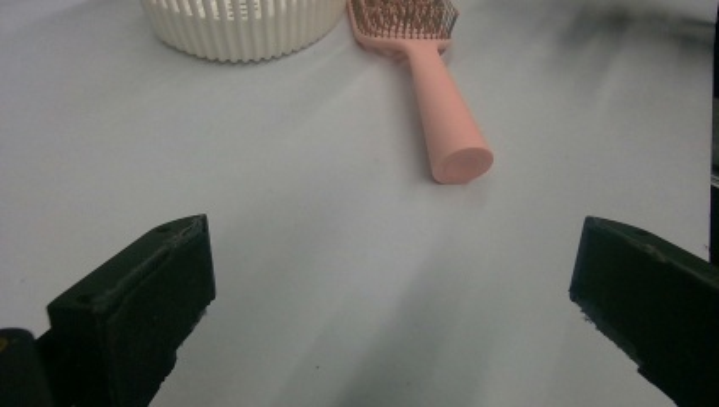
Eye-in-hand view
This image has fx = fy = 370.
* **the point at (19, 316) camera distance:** 14.1 cm
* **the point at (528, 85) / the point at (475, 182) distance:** 10.9 cm
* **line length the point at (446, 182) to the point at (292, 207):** 8.2 cm
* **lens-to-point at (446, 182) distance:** 19.5 cm
